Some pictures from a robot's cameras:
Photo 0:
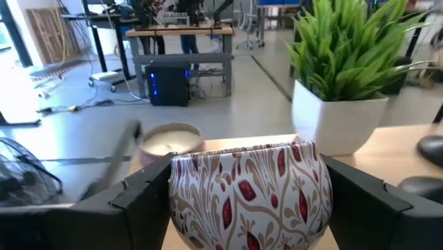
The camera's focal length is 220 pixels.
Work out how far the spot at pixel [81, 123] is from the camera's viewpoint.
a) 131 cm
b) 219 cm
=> b
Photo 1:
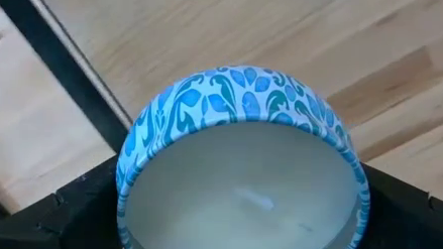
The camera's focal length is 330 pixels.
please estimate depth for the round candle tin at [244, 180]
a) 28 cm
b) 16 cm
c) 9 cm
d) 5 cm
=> c
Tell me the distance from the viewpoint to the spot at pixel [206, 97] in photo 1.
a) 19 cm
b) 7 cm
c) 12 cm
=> b
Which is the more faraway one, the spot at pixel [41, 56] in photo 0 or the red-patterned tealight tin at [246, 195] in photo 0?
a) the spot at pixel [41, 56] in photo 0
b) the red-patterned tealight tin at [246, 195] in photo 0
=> a
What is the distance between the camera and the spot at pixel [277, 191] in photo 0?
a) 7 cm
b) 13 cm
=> a
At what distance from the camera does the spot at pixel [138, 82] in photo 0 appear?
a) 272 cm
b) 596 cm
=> a
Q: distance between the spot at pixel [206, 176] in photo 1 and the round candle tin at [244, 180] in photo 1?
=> 1 cm
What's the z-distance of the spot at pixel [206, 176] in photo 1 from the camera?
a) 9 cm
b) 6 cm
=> a
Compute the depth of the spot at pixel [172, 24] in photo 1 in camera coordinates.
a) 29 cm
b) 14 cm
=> a
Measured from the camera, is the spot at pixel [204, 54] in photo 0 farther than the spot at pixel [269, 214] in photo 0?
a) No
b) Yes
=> b
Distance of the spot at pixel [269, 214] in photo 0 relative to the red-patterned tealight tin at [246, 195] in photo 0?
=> 1 cm
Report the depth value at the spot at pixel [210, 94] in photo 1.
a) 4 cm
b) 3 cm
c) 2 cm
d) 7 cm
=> d
